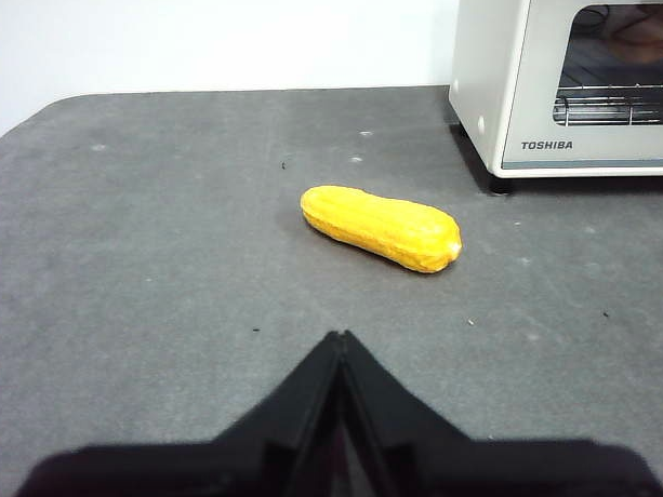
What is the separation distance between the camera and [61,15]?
67.2 cm

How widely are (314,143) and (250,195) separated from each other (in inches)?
5.31

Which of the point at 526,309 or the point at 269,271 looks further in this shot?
the point at 269,271

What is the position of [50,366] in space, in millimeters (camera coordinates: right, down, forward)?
(-161, 68, 285)

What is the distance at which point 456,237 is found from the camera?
1.086 feet

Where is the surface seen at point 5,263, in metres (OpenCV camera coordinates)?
(-0.243, 0.011, 0.372)

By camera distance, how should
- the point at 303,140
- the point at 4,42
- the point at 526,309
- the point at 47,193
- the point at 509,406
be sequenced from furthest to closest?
the point at 4,42, the point at 303,140, the point at 47,193, the point at 526,309, the point at 509,406

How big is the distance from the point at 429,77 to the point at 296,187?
38.1 centimetres

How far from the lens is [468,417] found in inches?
9.72

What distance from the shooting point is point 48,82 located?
0.719 metres

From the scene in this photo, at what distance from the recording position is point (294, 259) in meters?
0.365

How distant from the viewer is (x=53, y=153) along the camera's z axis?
544 mm

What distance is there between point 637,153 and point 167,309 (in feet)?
1.258

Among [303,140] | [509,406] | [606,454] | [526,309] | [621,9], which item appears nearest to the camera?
[606,454]

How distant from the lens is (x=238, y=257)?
37.0cm

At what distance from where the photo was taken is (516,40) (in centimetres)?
35.4

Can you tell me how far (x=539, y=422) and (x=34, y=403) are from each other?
0.855ft

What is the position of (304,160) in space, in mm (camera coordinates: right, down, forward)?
(-29, -93, 518)

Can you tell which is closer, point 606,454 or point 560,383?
point 606,454

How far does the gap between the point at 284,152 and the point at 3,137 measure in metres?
0.343

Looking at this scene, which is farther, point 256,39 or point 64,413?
point 256,39

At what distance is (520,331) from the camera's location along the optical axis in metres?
0.296

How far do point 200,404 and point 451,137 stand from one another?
416 millimetres
